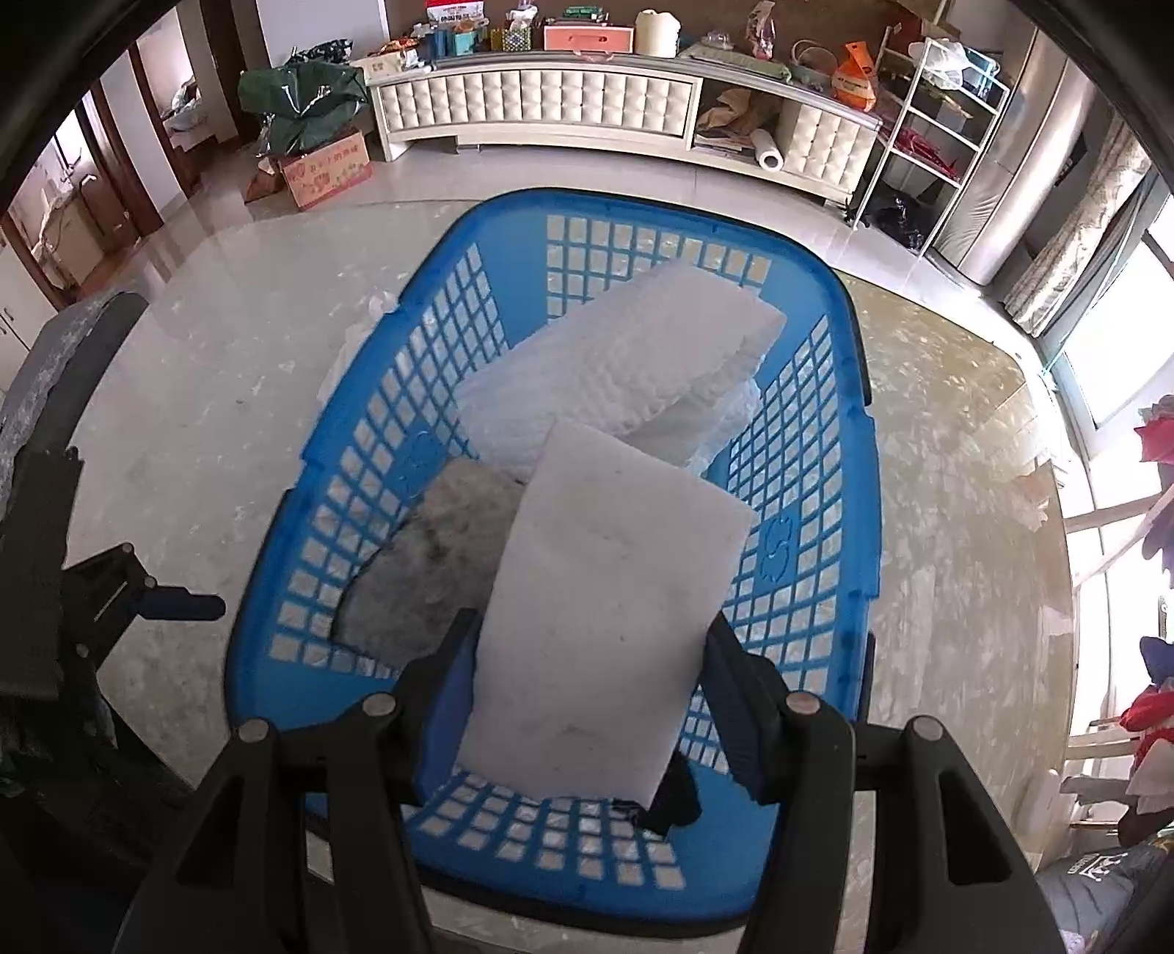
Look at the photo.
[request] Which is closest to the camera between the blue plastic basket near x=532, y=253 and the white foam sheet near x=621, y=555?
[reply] The white foam sheet.
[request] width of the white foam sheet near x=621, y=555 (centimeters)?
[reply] 5.6 cm.
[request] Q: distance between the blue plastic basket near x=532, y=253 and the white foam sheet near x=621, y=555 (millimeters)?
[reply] 206 mm.
